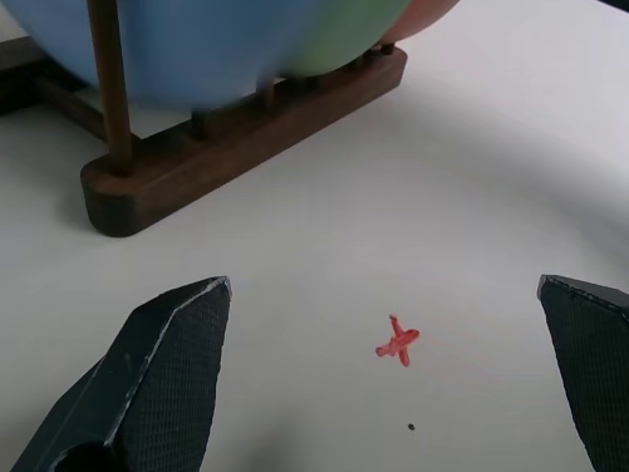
Q: what is distance of the red cross at (398, 343) to the camera
[metres]
A: 0.171 meters.
Q: what is distance of the surface at (121, 148) to the camera
[metres]
A: 0.174 meters.
Q: what is distance of the surface at (324, 108) to the camera
[metres]
A: 0.258 meters.
Q: what is distance of the surface at (387, 231) to the camera
[metres]
A: 0.213 meters.
Q: what is distance of the surface at (431, 347) to the camera
[metres]
A: 0.172 meters.
Q: what is distance of the surface at (602, 431) to the camera
[metres]
A: 0.076 meters.
